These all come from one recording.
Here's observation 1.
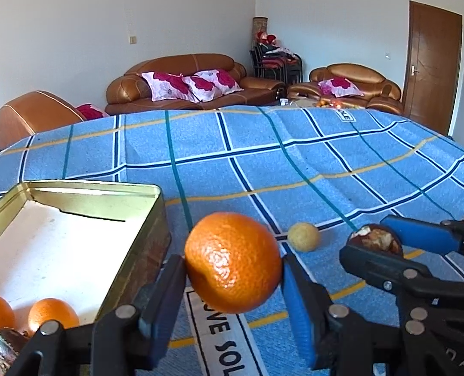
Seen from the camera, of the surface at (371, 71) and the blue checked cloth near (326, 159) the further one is the surface at (371, 71).
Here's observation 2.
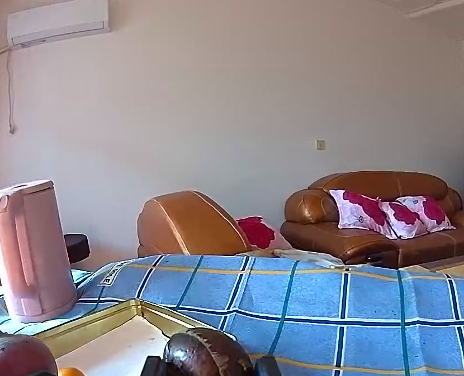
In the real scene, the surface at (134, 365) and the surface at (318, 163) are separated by 2.83 meters, point to point.
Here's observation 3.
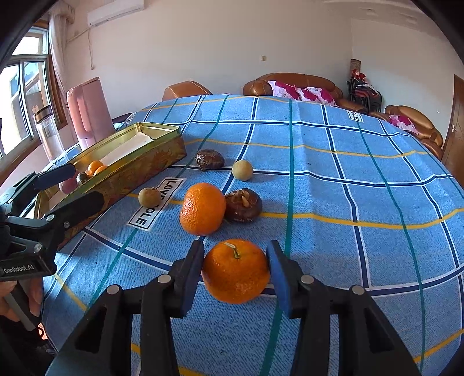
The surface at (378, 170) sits 0.22 meters from the camera.
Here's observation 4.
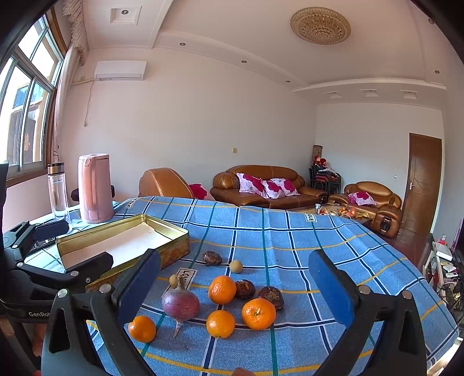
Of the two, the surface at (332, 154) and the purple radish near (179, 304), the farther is the surface at (332, 154).
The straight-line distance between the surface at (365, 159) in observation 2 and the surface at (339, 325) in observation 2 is 3.02 meters.
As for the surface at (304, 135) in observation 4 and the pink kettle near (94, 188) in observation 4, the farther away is the surface at (304, 135) in observation 4.
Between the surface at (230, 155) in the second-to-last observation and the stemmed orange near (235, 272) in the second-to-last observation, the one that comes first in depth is the stemmed orange near (235, 272) in the second-to-last observation.
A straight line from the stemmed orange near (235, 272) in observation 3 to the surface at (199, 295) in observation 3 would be 0.05 meters long.
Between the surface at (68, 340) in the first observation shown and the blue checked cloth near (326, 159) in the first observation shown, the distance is 0.37 meters.
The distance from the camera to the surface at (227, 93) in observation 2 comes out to 2.74 meters.
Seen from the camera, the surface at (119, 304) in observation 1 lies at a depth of 0.13 meters.
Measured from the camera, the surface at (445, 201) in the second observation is 2.97 meters away.
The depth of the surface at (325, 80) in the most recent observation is 2.76 meters.
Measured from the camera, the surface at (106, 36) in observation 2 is 2.41 meters away.
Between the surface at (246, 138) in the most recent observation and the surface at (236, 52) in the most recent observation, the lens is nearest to the surface at (236, 52) in the most recent observation.
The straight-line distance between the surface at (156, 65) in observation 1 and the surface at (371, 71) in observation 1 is 2.82 meters.
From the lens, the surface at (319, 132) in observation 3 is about 0.30 meters away.
